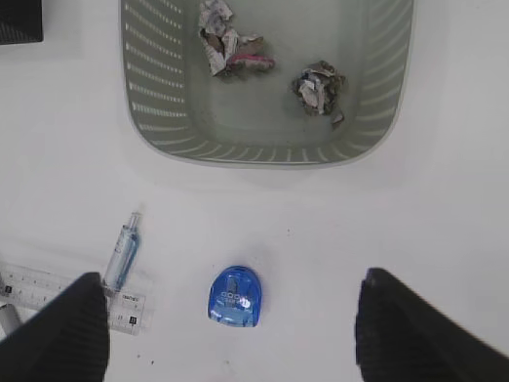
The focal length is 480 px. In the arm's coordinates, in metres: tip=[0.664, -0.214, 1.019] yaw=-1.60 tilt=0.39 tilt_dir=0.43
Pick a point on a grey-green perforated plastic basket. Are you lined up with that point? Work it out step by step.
Grey-green perforated plastic basket: at (345, 17)
Spot straight below the gripper: (279, 194)
Offset right in the image ≈ 0.044 m
Offset up in the image ≈ 0.123 m
Image right, in the arm's axes = (cos(yaw), sin(yaw)) = (cos(-1.60), sin(-1.60)) = (-0.029, -1.000)
Image up, in the arm's axes = (-sin(yaw), cos(yaw)) = (1.000, -0.029)
Move = offset right × image right + offset up × image up = 0.044 × (-0.029, -1.000) + 0.123 × (1.000, -0.029) = (0.122, -0.048) m
Target = tip + move = (0.664, -0.214) + (0.122, -0.048) = (0.786, -0.262) m
Distance to move = √(0.122² + (-0.048)²) = 0.131 m
Lined up (within 0.02 m)? 0.131 ≥ 0.02, so no
